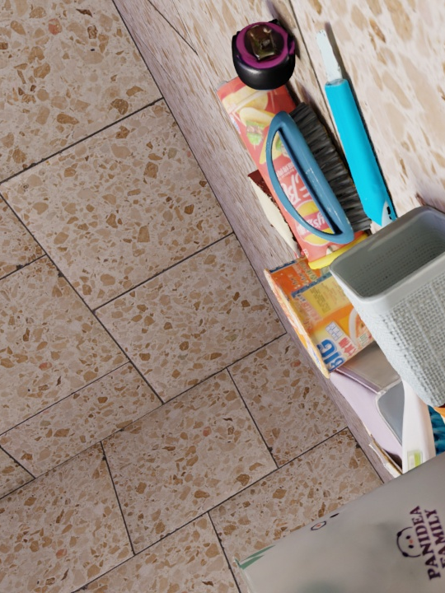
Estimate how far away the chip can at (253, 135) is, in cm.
80.0
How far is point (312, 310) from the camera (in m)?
0.849
